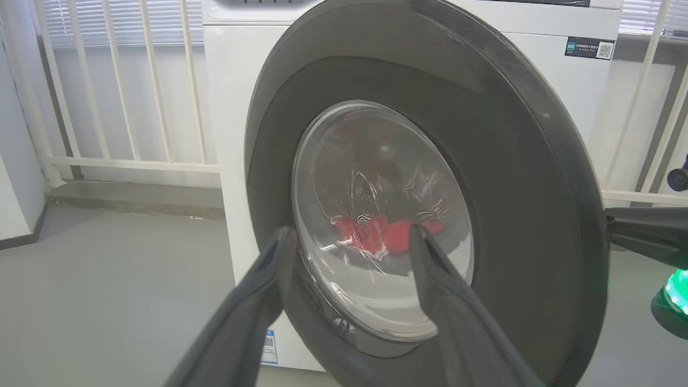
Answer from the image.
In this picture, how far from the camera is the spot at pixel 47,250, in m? The spot at pixel 47,250 sits about 1.135 m away.
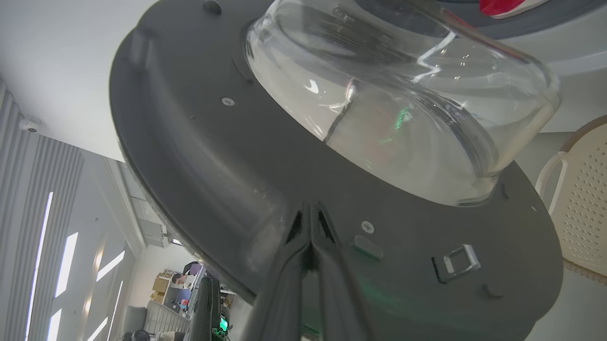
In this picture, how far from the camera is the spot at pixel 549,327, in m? The spot at pixel 549,327 sits about 0.381 m away.
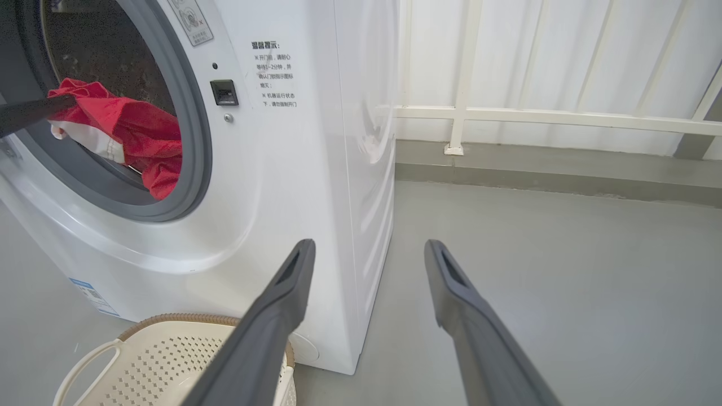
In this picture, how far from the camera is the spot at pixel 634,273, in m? The spot at pixel 634,273 sits about 0.578 m away.
